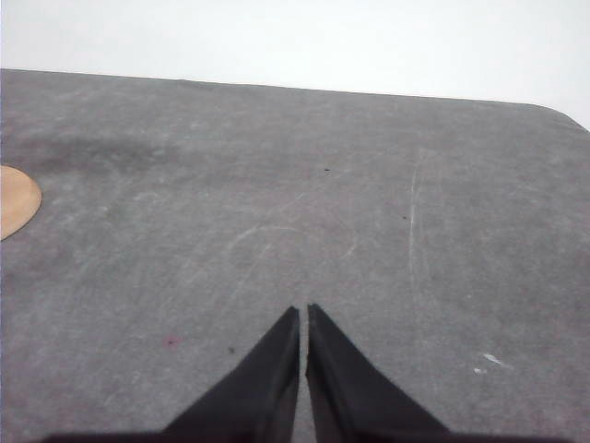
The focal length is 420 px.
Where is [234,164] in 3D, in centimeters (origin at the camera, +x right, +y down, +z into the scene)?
(-7.3, -5.9, 44.5)

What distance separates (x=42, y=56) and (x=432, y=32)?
2.020 ft

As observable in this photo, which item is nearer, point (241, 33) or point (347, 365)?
point (347, 365)

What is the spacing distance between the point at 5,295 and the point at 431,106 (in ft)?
1.932

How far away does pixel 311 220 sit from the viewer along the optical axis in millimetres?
366

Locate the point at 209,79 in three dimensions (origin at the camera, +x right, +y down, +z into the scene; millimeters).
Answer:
(-153, -230, 684)

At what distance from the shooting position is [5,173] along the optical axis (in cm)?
38.1

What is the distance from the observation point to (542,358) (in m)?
0.256

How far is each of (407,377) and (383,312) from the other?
0.049m

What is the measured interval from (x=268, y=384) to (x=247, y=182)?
354 millimetres

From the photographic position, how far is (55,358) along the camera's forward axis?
23.4 centimetres

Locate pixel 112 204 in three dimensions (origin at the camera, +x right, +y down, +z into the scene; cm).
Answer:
(-16.7, -1.4, 36.7)

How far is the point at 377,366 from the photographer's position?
24.3 centimetres

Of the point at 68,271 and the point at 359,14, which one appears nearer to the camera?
the point at 68,271

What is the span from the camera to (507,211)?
1.300 ft

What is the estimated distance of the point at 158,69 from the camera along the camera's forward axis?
67.7cm

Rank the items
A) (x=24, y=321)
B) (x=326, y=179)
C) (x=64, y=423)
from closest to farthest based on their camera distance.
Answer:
(x=64, y=423) < (x=24, y=321) < (x=326, y=179)

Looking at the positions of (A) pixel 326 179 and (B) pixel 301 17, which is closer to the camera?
(A) pixel 326 179

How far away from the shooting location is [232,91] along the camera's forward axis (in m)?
0.649

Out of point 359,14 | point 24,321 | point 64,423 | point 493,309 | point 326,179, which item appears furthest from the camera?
point 359,14

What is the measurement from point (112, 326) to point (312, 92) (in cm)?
51.3

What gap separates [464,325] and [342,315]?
0.080 metres

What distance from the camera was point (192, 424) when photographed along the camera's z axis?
0.061m
